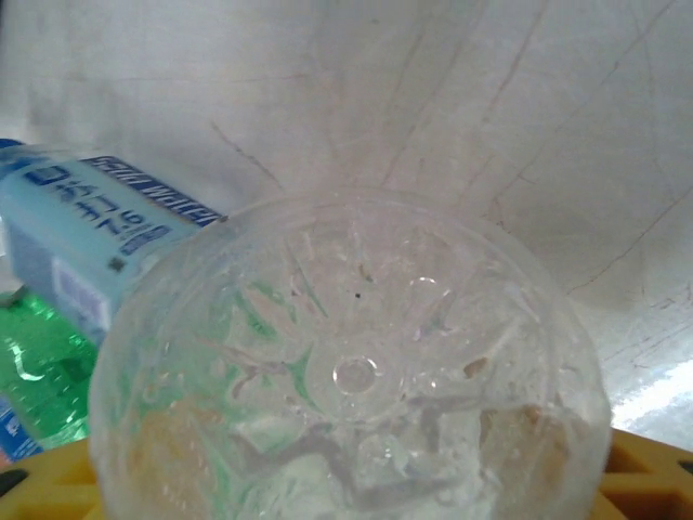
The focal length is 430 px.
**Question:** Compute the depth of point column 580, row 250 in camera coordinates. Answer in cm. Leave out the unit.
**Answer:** 10.9

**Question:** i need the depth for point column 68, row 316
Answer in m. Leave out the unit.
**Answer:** 0.155

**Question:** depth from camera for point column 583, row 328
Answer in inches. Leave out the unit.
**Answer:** 4.5

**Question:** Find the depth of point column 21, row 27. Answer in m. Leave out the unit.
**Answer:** 0.212

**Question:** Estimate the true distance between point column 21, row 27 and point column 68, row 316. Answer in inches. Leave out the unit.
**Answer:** 6.3

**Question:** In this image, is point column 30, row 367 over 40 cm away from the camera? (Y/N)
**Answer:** N

